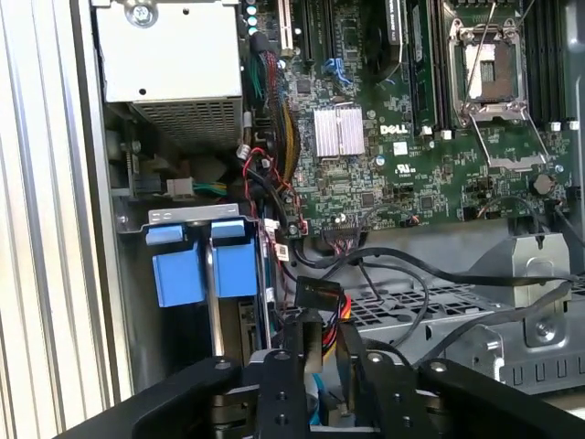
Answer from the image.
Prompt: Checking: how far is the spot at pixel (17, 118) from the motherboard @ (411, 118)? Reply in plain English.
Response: The straight-line distance between the spot at pixel (17, 118) and the motherboard @ (411, 118) is 34.7cm.

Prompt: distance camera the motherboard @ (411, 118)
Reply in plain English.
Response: Measured from the camera, the motherboard @ (411, 118) is 33.7cm away.

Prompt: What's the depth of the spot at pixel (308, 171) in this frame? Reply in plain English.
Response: The camera is separated from the spot at pixel (308, 171) by 32.3cm.

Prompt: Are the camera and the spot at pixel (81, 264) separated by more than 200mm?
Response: yes

